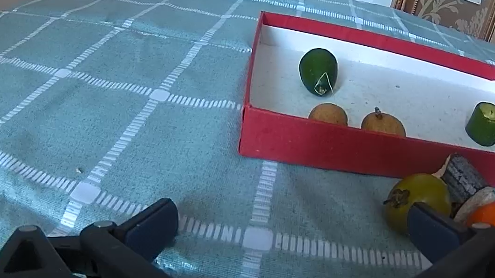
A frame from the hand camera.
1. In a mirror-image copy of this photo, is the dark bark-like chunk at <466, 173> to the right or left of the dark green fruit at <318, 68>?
left
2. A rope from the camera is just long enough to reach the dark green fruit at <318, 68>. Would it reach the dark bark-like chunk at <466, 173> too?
yes
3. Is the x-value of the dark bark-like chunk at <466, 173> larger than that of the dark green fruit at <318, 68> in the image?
yes
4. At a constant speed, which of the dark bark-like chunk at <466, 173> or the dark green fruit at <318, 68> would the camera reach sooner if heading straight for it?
the dark bark-like chunk
